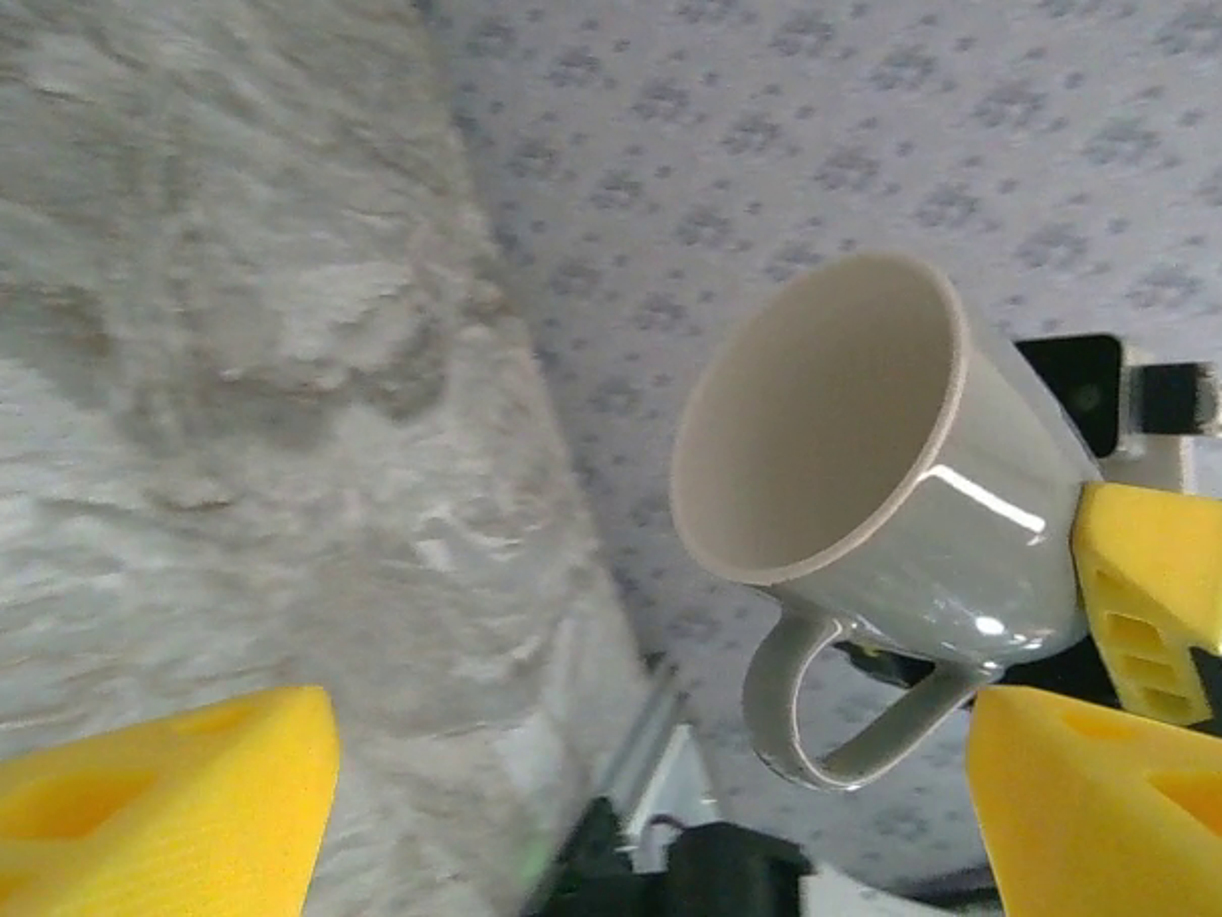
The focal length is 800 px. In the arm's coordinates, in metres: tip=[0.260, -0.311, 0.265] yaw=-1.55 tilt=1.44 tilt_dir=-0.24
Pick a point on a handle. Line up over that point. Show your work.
Handle: at (776, 675)
Going straight down, the gripper lands: left of the image
Offset right in the image ~ 0.061 m
Offset up in the image ~ 0.041 m
Image right, in the arm's axes = (cos(yaw), sin(yaw)) = (cos(-1.55), sin(-1.55)) = (0.021, -1.000)
Image up, in the arm's axes = (-sin(yaw), cos(yaw)) = (1.000, 0.021)
Move = offset right * image right + offset up * image up = 0.061 * (0.021, -1.000) + 0.041 * (1.000, 0.021) = (0.042, -0.060) m
Goal = tip + move = (0.260, -0.311) + (0.042, -0.060) = (0.302, -0.371) m
Distance to move = sqrt(0.042**2 + (-0.060)**2) = 0.073 m
Lined up already (within 0.02 m)? 0.073 >= 0.02, so no
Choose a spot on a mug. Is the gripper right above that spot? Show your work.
Mug: at (879, 471)
Going straight down, the gripper lands: left of the image
Offset right in the image ~ 0.085 m
Offset up in the image ~ 0.107 m
Image right, in the arm's axes = (cos(yaw), sin(yaw)) = (cos(-1.55), sin(-1.55)) = (0.021, -1.000)
Image up, in the arm's axes = (-sin(yaw), cos(yaw)) = (1.000, 0.021)
Move = offset right * image right + offset up * image up = 0.085 * (0.021, -1.000) + 0.107 * (1.000, 0.021) = (0.109, -0.083) m
Goal = tip + move = (0.260, -0.311) + (0.109, -0.083) = (0.369, -0.394) m
Distance to move = sqrt(0.109**2 + (-0.083)**2) = 0.137 m
Lined up (within 0.02 m)? 0.137 >= 0.02, so no
